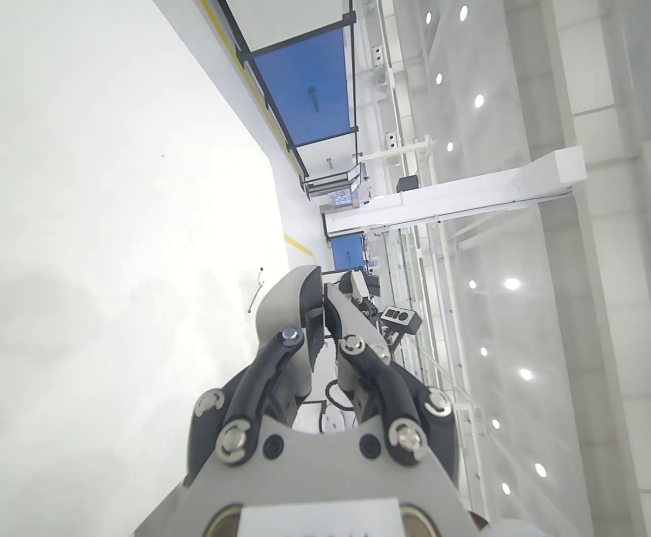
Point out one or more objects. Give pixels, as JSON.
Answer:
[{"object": "thin black tie", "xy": [250, 306]}]

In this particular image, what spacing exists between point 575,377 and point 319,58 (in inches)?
142.28

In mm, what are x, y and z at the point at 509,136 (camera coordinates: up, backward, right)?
(1605, -2471, 2081)

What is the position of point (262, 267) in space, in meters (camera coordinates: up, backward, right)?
(0.034, -0.528, -0.128)

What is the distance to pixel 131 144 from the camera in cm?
23.8

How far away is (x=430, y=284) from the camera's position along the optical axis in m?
4.681

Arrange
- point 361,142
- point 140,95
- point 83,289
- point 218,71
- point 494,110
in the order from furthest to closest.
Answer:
point 361,142 → point 494,110 → point 218,71 → point 140,95 → point 83,289

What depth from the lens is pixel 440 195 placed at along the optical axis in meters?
2.675

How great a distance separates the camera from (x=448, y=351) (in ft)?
14.367

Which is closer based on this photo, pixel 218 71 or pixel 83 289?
pixel 83 289

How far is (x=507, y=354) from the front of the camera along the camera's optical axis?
10.175 ft

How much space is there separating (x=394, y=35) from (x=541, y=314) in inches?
192.66

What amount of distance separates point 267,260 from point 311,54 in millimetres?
1900

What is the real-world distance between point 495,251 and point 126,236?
3849 mm

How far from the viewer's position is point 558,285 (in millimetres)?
2264

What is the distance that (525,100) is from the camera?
2.192 meters

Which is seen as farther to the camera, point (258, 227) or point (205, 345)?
point (258, 227)

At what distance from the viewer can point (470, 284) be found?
371.9 cm
